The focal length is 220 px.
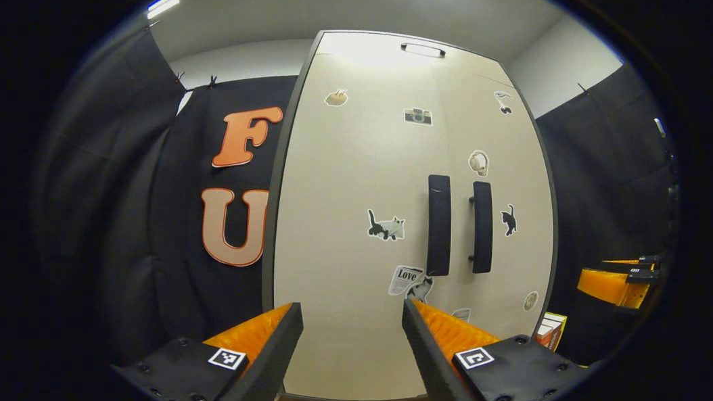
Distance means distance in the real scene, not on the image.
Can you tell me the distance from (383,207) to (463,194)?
0.135 metres

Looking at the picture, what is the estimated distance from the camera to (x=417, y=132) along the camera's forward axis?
34.6cm

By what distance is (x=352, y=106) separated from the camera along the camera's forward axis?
35.7 cm

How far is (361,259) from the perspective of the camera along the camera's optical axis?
11.27 inches

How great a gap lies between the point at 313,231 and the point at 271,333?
8.00 inches

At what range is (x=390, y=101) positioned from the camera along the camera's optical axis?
36.4cm

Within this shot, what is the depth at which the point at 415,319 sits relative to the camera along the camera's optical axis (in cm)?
11.5

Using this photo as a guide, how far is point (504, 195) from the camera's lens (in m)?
0.322

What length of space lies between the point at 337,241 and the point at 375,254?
0.185 feet

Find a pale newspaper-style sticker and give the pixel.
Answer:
(406, 278)

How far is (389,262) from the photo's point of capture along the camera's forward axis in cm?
28.7

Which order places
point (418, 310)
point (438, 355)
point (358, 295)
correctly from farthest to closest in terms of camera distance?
point (358, 295), point (418, 310), point (438, 355)

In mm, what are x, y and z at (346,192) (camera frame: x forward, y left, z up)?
(312, 15, 13)

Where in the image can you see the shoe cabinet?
(408, 380)

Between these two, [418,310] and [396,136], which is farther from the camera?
[396,136]

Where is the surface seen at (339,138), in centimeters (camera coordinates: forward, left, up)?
(33.6, 2.7, 11.3)

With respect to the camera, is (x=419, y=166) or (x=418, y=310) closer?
(x=418, y=310)

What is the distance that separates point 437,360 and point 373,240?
0.745ft

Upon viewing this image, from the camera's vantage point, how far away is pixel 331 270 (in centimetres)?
28.0
